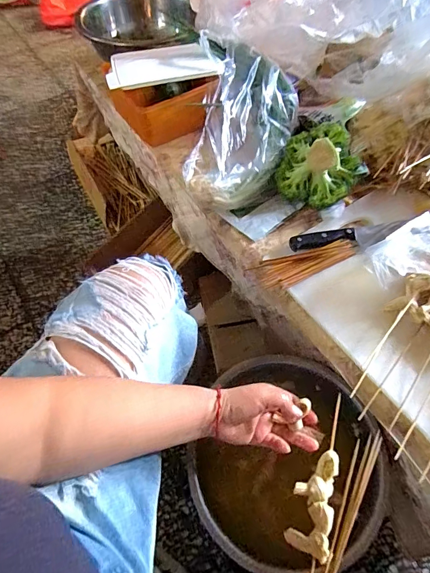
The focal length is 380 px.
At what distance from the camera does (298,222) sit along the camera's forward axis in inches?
24.27

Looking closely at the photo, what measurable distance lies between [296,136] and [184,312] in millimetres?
345

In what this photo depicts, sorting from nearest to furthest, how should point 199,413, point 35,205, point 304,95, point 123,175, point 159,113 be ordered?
point 199,413 → point 159,113 → point 304,95 → point 123,175 → point 35,205

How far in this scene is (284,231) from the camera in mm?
605

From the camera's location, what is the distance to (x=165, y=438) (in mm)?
424

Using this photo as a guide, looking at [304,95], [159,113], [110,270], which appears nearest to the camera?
[110,270]

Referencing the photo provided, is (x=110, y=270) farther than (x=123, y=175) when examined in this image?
No

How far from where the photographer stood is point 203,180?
576 mm

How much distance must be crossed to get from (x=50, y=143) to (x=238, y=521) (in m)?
1.324

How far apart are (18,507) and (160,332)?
0.781 feet

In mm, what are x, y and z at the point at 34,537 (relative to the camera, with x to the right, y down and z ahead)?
(-124, 170, 279)

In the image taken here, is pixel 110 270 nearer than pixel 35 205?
Yes

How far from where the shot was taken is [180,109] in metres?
0.671

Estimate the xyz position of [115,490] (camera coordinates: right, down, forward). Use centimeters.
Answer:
(-11.1, 22.7, 45.1)

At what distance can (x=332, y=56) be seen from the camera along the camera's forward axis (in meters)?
0.766

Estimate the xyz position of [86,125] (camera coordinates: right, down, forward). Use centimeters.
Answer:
(-36.7, -46.6, 104.7)

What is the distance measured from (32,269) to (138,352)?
2.473 ft

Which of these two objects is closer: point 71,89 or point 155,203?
point 155,203

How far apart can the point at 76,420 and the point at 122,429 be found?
1.86 inches

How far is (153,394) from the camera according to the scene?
1.395ft

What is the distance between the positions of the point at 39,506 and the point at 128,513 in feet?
0.627

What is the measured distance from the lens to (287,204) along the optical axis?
61.9 cm

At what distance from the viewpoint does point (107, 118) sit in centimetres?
94.7
